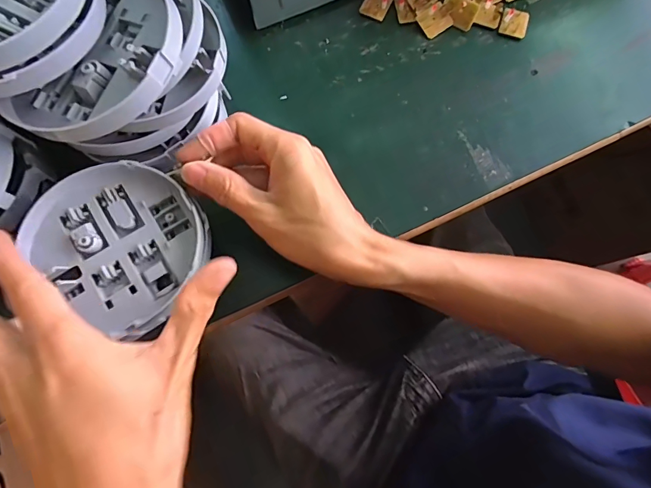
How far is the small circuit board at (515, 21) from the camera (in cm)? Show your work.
Endpoints: (518, 10), (510, 37)
Physical span: about 2.7 cm
Span in the image = sqrt((518 - 510)^2 + (37 - 10)^2) = 28 px
Focal length: about 410 px
Distance from the camera = focal length * physical span / span in the image = 410 * 2.7 / 28 = 39.5 cm
